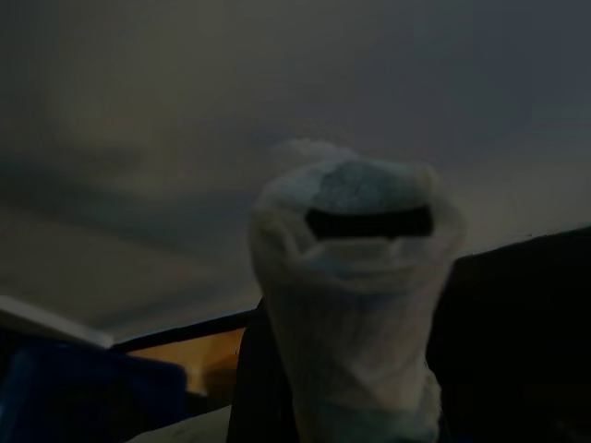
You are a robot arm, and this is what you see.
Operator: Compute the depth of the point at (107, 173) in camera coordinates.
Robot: The point at (107, 173) sits about 25.4 cm away.
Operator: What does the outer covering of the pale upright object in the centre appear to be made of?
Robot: It appears to be made of a thin, wrinkled material such as cloth or paper.
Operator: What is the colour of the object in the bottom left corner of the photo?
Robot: Dark blue
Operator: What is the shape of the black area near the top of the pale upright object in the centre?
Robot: It is a narrow, elongated horizontal strip.
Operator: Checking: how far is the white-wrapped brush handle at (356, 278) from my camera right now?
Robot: I'd say 7.0 cm.
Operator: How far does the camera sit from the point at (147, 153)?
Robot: 23.6 cm, roughly.
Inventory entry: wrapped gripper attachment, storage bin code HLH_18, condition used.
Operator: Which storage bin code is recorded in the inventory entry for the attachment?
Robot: The recorded storage bin code is HLH_18.
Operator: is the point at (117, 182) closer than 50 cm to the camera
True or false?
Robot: true
